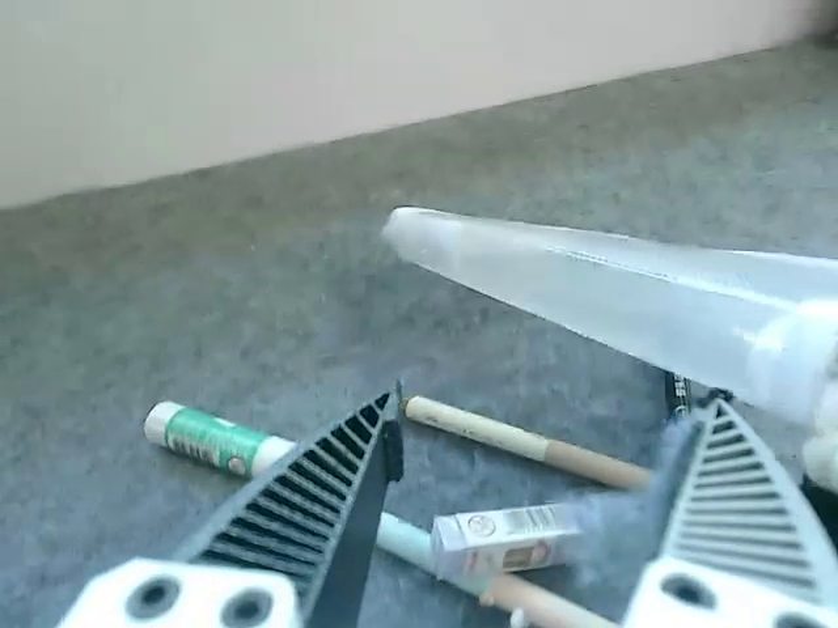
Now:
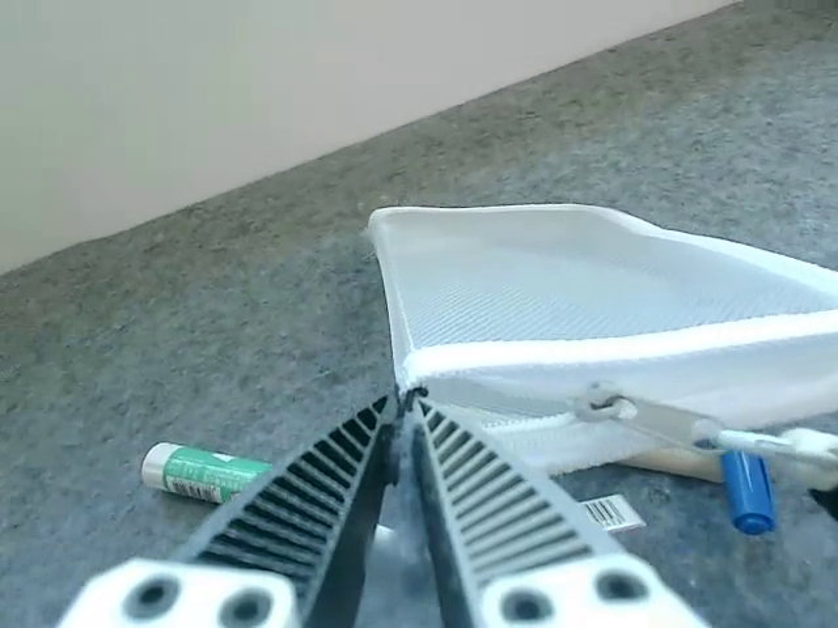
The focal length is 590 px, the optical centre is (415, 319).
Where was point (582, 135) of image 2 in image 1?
[586, 161]
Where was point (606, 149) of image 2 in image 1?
[608, 179]
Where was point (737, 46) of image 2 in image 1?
[740, 97]
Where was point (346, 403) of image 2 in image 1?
[344, 387]
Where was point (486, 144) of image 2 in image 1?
[495, 155]
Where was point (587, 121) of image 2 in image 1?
[592, 148]
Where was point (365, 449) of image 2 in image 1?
on the gripper
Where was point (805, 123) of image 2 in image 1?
[790, 183]
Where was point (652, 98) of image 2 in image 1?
[655, 136]
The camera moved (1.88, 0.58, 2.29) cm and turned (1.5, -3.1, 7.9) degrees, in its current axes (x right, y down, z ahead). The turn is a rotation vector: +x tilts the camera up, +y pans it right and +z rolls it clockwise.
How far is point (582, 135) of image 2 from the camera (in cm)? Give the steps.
In image 1: (586, 161)
Lens distortion: small
Without the rotation = (586, 161) rotated by (-1.5, 3.1, -7.9) degrees = (597, 151)
Disparity in y = 151 − 135 = 16 px
Pixels from centre = 151 − 319 = -168 px
Depth = (focal length × move down − pixels from centre × move ahead) ÷ disparity = (590 × 0.58 − (-168) × 2.29) ÷ 16 = (342.2 − (-384.72)) ÷ 16 = 726.92 ÷ 16 = 45.4 cm
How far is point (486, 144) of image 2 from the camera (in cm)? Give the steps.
In image 1: (495, 155)
Lens distortion: small
Without the rotation = (495, 155) rotated by (-1.5, 3.1, -7.9) degrees = (505, 159)
Disparity in x = 505 − 486 = 19 px
Pixels from centre = 505 − 415 = 90 px
Depth = (focal length × move right − pixels from centre × move ahead) ÷ disparity = (590 × 1.88 − 90 × 2.29) ÷ 19 = (1109.2 − 206.1) ÷ 19 = 903.1 ÷ 19 = 47.5 cm
